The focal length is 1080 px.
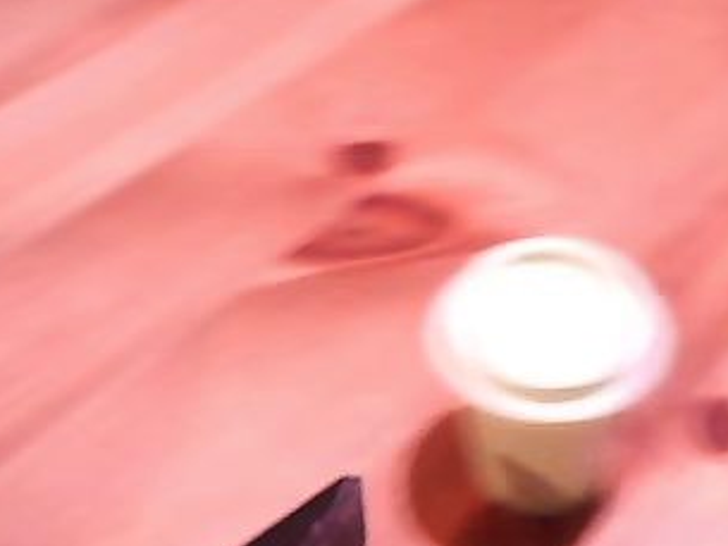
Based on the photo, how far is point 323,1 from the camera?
31.7 centimetres

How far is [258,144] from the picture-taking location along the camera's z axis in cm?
27.1

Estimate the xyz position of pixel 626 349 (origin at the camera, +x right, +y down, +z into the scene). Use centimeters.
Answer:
(4.0, 1.2, 16.4)

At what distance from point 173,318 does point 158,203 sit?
3.7cm

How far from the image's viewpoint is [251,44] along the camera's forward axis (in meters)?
0.303

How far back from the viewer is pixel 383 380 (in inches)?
8.52

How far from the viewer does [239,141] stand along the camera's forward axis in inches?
10.73

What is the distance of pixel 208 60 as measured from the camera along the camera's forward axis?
298mm

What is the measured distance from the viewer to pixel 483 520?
0.192m

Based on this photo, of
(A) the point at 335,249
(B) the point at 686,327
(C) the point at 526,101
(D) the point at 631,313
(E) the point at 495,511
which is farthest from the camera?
(C) the point at 526,101

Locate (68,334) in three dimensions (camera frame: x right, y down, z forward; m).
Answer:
(-0.059, 0.013, 0.230)

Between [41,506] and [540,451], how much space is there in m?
0.090

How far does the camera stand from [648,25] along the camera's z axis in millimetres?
301

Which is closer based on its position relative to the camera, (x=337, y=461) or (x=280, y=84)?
(x=337, y=461)

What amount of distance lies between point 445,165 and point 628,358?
0.109 metres

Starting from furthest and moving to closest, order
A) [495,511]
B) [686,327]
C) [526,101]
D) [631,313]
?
1. [526,101]
2. [686,327]
3. [495,511]
4. [631,313]

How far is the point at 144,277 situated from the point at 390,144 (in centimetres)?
6.8

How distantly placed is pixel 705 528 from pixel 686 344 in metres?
0.043

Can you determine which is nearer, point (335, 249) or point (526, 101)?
point (335, 249)

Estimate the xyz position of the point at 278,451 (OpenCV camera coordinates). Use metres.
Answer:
(-0.016, 0.033, 0.206)

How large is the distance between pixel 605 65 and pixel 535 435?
0.495 feet

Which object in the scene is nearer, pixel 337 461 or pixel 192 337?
pixel 337 461

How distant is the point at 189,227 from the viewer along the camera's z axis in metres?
0.252
